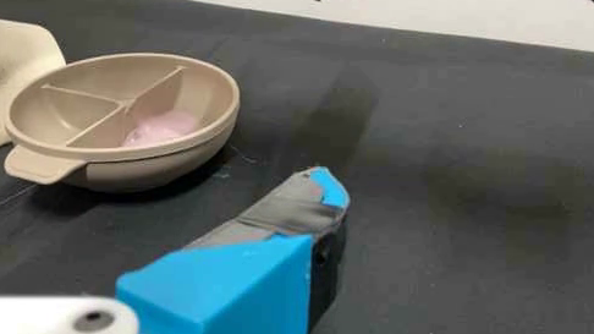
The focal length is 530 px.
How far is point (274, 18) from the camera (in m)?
0.672
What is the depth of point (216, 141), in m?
0.377
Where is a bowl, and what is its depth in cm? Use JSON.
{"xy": [43, 129], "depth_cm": 42.3}
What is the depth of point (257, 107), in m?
0.489
